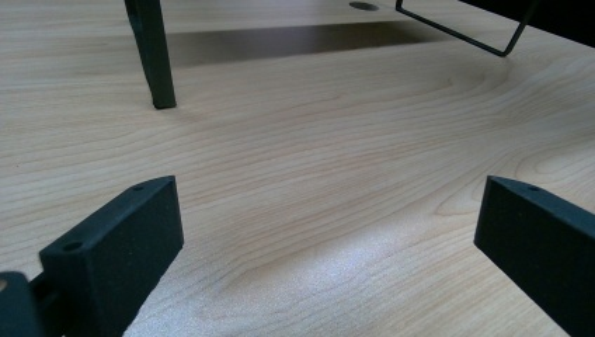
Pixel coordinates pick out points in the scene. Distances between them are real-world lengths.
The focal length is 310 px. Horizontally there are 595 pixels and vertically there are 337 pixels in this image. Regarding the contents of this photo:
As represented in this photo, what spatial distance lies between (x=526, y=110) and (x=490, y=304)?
29.5cm

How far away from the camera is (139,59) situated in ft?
1.163

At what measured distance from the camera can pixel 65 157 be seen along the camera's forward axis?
0.223 m

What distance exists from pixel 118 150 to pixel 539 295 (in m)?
0.258

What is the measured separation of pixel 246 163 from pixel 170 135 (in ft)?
0.237

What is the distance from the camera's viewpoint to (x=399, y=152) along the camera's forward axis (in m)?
0.273

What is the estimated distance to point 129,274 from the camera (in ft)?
0.221

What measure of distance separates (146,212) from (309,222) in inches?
5.45

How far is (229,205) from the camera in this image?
207mm

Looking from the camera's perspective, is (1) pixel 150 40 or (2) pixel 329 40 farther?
(2) pixel 329 40

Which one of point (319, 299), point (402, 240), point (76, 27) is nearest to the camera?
point (319, 299)

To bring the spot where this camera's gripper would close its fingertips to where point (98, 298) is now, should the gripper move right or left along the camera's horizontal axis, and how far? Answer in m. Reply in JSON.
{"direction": "left", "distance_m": 0.047}

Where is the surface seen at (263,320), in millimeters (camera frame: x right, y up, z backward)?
(-17, -77, -153)

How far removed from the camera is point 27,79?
0.295m

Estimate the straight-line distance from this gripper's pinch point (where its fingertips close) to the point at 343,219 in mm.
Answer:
101

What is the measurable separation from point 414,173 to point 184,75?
262 millimetres

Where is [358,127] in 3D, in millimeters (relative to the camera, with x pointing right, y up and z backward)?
(59, 41, -297)

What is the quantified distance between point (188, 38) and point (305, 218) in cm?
33.7

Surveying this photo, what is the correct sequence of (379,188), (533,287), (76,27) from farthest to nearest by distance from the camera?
(76,27), (379,188), (533,287)

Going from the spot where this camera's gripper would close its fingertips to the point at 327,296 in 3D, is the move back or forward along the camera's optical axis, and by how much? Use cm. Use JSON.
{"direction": "forward", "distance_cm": 5.3}

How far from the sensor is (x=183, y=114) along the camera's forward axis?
11.06 inches

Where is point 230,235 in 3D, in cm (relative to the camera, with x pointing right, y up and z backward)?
(-4.1, -4.1, -18.9)

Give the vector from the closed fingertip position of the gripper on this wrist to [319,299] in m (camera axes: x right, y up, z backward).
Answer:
(0.002, -0.063, -0.051)

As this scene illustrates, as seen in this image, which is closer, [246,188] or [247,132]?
[246,188]

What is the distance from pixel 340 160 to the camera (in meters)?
0.255

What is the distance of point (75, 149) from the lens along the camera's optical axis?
23.0 centimetres

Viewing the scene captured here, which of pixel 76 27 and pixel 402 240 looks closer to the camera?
pixel 402 240
